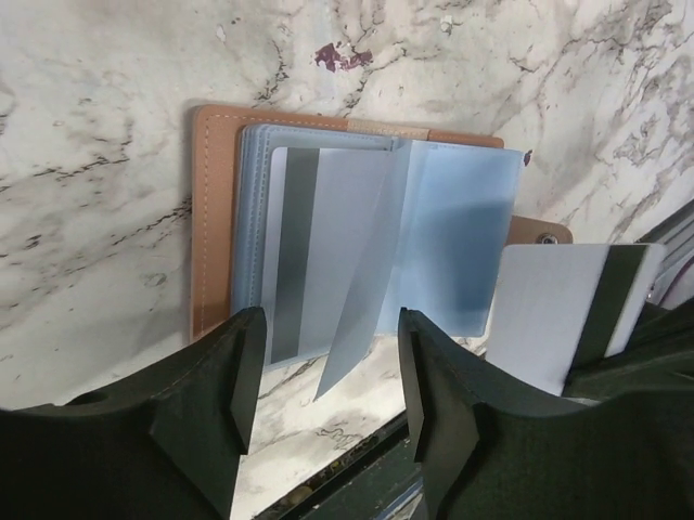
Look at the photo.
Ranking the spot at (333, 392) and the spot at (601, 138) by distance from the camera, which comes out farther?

the spot at (601, 138)

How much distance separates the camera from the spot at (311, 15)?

roughly 14.1 centimeters

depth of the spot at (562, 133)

roughly 26.7 centimeters

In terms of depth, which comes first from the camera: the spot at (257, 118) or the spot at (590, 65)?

the spot at (257, 118)

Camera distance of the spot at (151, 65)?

roughly 11.8 centimeters

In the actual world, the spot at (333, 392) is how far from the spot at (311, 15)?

roughly 17.1 centimeters

